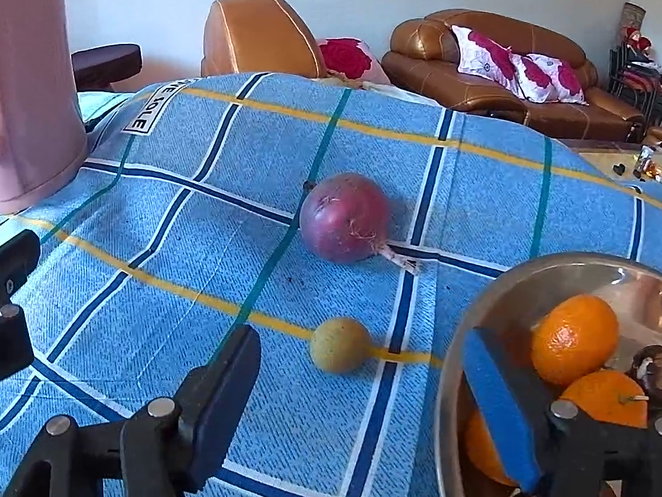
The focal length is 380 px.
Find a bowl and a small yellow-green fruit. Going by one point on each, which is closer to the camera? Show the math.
Bowl: at (659, 310), depth ≈ 18.7 cm
Small yellow-green fruit: at (340, 343), depth ≈ 15.9 cm
Depths: 15.9 < 18.7
Closer to the camera: small yellow-green fruit
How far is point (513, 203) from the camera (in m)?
0.24
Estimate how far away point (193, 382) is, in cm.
7.9
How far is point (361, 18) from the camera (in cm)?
220.0
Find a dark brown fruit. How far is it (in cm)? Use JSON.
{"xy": [656, 369], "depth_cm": 15.0}
